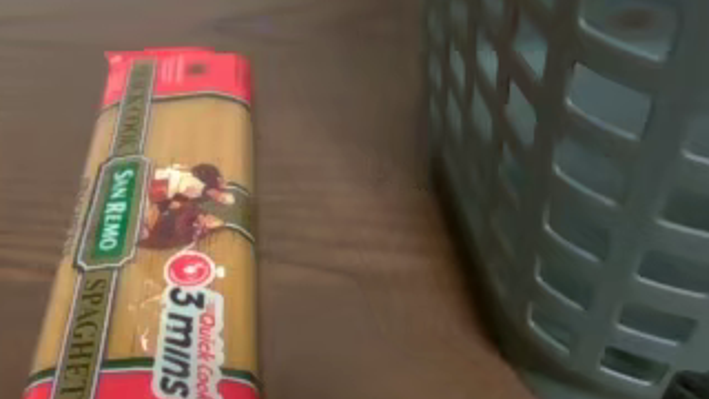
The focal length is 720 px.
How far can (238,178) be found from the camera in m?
0.34

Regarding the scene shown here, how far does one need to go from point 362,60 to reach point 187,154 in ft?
0.59

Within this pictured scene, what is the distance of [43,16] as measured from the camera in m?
0.52

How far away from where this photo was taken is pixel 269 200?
14.70 inches

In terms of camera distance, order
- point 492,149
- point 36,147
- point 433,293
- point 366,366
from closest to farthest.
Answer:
1. point 492,149
2. point 366,366
3. point 433,293
4. point 36,147

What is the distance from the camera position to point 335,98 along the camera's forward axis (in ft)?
1.48

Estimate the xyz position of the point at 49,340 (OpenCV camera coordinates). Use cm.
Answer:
(-11.6, 5.4, 26.1)

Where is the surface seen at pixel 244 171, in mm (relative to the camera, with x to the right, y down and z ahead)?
(-54, -14, 349)

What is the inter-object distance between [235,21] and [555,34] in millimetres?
368

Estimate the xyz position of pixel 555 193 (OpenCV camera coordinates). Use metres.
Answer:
(0.059, -0.002, 0.232)

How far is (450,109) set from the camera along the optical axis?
33.0 cm

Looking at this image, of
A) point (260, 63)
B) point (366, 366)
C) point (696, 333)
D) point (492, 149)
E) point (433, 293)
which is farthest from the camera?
point (260, 63)

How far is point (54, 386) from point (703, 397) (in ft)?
0.71

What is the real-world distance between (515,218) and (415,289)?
0.273 feet

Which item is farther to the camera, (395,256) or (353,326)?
(395,256)

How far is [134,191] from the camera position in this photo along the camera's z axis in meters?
0.32

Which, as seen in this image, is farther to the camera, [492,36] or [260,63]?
[260,63]

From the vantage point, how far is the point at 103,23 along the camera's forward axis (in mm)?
515

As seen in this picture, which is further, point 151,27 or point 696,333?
point 151,27

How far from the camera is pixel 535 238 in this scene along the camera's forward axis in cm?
25.2

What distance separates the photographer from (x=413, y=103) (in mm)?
452

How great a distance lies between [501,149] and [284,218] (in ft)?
0.44

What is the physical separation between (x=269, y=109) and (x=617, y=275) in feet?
0.84
